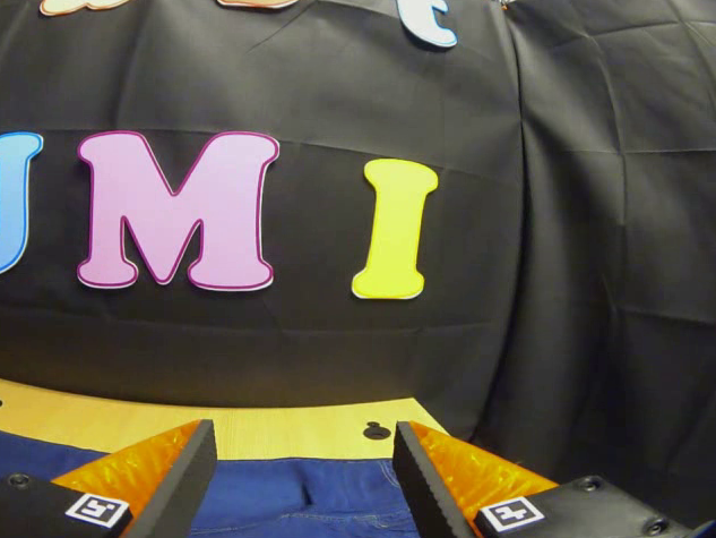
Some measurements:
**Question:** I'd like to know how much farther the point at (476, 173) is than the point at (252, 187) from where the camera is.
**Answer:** The front-to-back separation from the point at (252, 187) back to the point at (476, 173) is 0.252 m.

